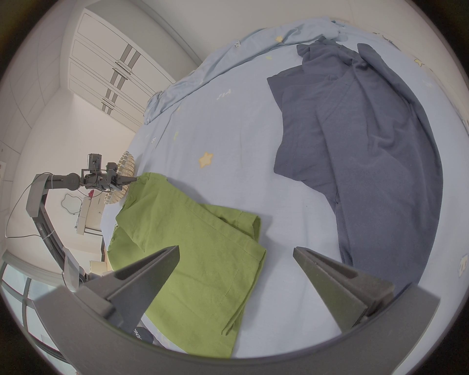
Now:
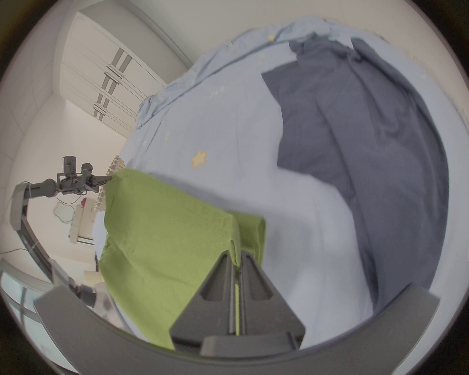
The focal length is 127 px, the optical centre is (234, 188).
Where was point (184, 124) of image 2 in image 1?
[192, 125]
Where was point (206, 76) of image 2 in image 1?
[214, 76]
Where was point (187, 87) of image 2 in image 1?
[196, 86]
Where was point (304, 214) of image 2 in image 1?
[294, 216]
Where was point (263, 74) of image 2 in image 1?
[268, 78]
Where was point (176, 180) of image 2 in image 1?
[184, 178]
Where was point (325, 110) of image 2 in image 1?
[323, 120]
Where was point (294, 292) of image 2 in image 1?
[281, 283]
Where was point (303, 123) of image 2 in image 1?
[301, 132]
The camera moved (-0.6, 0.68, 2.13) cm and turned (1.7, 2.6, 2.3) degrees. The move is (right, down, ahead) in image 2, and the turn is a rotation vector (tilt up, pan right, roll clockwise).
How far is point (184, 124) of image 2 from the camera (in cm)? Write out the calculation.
Same point in image 1: (192, 125)
Lens distortion: too large to triangulate
Estimated depth ≈ 31.9 cm
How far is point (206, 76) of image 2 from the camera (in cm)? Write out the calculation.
Same point in image 1: (214, 76)
Lens distortion: too large to triangulate
Estimated depth ≈ 43.0 cm
